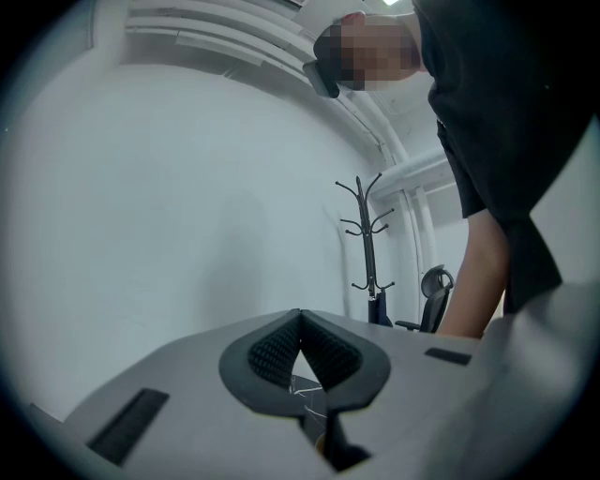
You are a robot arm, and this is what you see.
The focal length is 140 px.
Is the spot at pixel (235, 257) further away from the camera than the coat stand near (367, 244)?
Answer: Nope
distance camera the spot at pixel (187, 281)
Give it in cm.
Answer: The spot at pixel (187, 281) sits about 45.9 centimeters away.
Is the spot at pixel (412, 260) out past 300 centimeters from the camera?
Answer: Nope
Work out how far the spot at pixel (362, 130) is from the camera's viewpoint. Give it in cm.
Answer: About 134.7 centimeters from the camera.
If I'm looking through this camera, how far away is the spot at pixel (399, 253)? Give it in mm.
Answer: Depth: 1500 millimeters.
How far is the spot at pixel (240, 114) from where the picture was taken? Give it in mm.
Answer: I'd say 716 millimeters.
